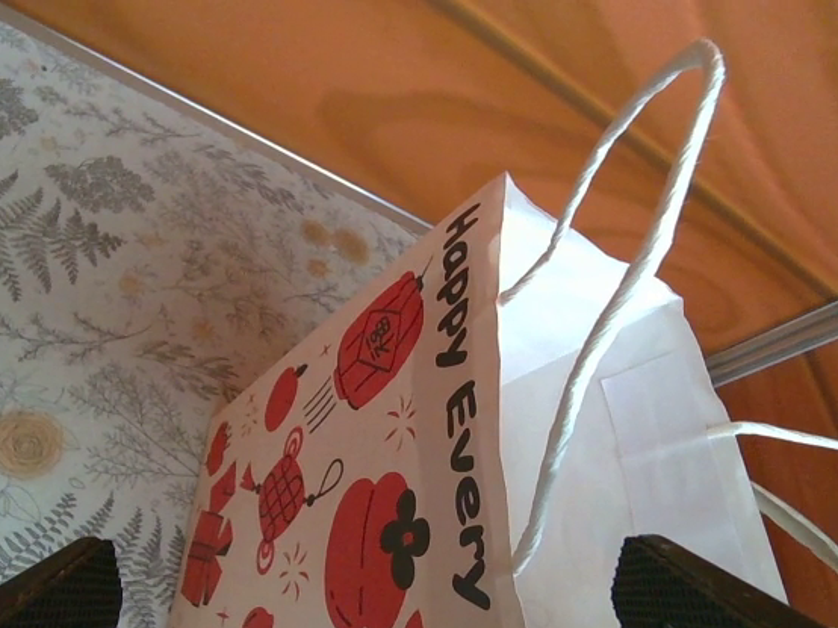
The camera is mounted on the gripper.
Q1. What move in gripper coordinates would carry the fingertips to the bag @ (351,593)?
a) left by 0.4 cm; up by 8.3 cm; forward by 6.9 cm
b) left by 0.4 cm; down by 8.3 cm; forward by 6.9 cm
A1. b) left by 0.4 cm; down by 8.3 cm; forward by 6.9 cm

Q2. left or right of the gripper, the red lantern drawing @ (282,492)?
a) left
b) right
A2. a) left

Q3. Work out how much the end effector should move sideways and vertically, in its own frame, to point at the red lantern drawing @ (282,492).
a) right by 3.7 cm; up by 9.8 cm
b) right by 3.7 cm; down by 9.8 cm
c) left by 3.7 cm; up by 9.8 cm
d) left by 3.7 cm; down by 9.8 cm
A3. d) left by 3.7 cm; down by 9.8 cm

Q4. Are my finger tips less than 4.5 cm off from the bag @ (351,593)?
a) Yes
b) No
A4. b) No

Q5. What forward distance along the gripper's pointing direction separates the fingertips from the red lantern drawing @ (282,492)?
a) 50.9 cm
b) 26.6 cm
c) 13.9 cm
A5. c) 13.9 cm

